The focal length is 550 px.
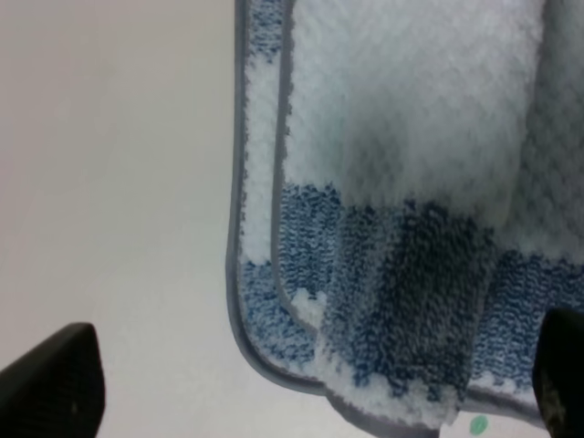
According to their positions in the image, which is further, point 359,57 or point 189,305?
point 189,305

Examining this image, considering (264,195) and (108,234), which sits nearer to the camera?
(264,195)

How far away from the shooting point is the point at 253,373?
0.804 ft

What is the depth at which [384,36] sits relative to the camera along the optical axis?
18.0cm

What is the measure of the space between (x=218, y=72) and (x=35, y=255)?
131mm

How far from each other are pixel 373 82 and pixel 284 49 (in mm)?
55

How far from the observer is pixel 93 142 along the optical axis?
262 millimetres

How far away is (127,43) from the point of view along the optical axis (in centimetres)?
25.1

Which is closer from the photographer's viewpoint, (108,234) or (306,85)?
(306,85)

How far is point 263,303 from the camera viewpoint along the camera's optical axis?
234mm

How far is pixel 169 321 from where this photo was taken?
25.6cm

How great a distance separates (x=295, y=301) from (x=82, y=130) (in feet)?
0.43

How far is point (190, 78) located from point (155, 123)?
26 mm

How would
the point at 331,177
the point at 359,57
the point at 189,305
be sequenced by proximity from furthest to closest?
the point at 189,305 > the point at 331,177 > the point at 359,57

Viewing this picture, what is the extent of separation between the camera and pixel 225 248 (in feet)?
0.80

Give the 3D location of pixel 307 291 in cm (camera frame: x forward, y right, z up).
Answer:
(22.5, 0.6, -3.0)

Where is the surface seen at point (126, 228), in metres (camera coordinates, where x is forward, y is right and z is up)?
(0.260, -0.077, -0.005)

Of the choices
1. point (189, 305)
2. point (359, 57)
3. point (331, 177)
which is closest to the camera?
point (359, 57)

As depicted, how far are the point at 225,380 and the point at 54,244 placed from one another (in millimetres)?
108

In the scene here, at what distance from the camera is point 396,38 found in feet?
0.58

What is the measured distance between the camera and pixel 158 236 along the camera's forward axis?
0.26 meters

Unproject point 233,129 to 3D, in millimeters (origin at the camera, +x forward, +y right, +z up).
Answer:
(237, -25, 38)

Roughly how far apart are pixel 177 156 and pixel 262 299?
0.244ft
